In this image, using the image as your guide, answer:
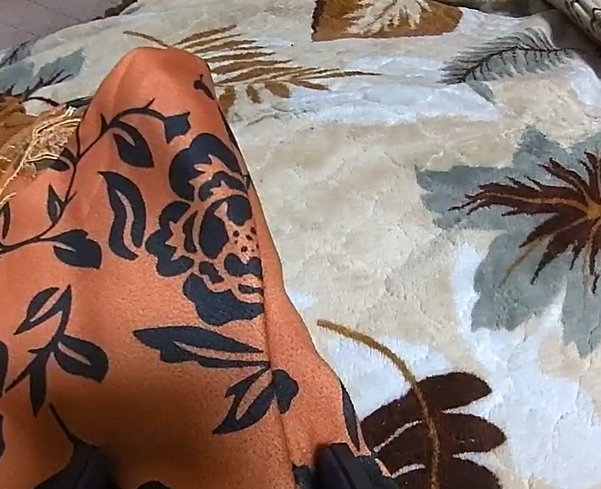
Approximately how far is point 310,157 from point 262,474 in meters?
0.147

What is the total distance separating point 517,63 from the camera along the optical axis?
0.975 feet

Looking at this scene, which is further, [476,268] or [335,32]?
[335,32]

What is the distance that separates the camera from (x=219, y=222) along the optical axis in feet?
0.458

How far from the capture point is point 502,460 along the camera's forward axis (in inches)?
4.67

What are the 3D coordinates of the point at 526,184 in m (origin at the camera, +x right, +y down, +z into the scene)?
(0.115, -0.035, 0.199)

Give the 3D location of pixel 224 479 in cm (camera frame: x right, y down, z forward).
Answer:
(-1.7, 5.7, 9.4)

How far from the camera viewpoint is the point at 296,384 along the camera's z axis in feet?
0.380

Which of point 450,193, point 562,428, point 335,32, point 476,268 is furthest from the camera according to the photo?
point 335,32

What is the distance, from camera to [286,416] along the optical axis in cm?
10.9

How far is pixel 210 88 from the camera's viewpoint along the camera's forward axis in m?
0.174

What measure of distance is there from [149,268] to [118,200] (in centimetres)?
3.5

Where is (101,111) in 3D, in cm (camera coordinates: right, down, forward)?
(-8.3, -6.2, 17.1)

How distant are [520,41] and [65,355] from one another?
0.421 m

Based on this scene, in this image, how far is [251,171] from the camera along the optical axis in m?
0.199

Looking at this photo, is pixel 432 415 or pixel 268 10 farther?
pixel 268 10

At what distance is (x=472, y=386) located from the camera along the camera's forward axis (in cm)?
13.6

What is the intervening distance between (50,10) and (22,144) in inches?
10.23

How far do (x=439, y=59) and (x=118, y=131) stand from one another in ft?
0.793

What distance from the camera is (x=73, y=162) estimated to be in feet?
0.565

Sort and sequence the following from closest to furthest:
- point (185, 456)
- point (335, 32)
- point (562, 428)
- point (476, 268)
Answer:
point (185, 456) → point (562, 428) → point (476, 268) → point (335, 32)

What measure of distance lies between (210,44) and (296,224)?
7.72 inches
